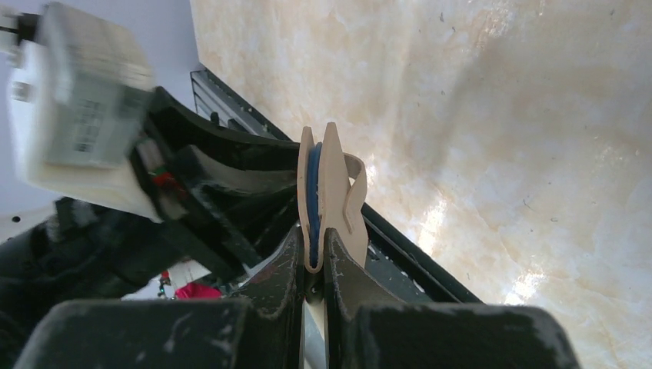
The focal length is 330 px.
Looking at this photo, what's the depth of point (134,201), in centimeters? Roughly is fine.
Maybe 14 centimeters.

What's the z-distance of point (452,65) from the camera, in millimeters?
Approximately 211 millimeters.

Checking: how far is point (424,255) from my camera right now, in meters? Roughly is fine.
I'd say 0.29 meters.

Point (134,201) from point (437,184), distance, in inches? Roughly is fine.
Around 8 inches, point to point.

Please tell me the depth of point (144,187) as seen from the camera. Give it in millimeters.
Roughly 146 millimeters.

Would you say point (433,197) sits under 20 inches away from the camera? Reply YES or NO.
YES

